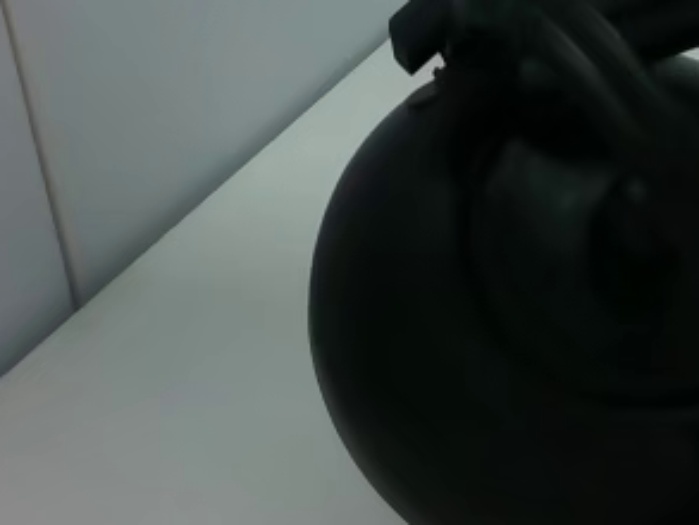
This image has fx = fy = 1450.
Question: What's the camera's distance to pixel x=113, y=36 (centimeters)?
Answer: 59

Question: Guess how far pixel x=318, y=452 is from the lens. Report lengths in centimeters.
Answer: 47

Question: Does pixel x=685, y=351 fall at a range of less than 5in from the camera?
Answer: No

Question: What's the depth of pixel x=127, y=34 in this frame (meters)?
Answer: 0.60

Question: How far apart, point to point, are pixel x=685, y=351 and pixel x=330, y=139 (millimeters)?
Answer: 416

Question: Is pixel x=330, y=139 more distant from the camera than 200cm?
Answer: No

